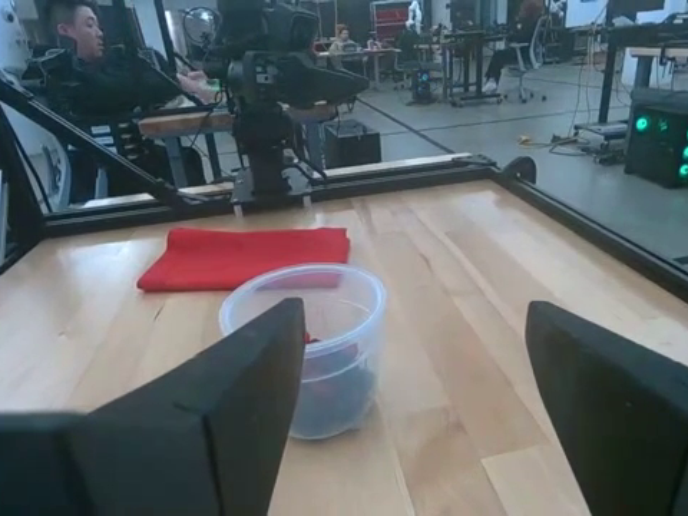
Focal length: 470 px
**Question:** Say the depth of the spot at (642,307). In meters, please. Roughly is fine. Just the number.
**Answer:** 0.40

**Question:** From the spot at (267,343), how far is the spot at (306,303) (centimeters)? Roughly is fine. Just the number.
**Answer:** 27

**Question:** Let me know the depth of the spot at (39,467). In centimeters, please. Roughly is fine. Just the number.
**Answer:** 4

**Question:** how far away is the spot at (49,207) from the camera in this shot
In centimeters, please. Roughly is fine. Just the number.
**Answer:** 77

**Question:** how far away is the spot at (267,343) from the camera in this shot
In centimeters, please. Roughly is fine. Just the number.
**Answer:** 9

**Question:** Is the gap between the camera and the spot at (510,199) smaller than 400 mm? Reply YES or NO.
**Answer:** NO

